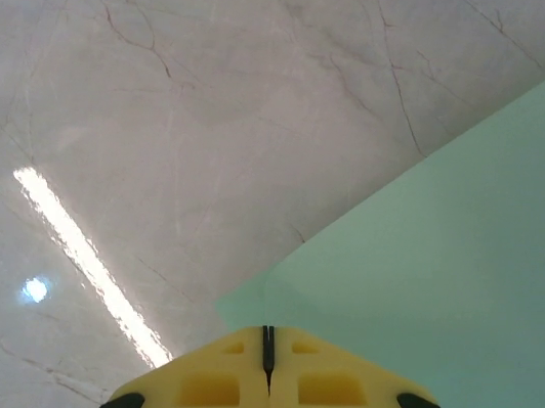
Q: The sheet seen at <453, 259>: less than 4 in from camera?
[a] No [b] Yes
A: a
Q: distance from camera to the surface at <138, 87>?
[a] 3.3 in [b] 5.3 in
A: b
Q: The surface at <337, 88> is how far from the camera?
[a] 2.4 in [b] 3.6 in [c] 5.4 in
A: c
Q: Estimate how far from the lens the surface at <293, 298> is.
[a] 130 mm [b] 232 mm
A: a
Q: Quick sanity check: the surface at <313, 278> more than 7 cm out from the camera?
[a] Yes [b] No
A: a
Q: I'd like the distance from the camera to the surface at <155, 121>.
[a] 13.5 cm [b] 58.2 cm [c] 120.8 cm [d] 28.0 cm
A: a
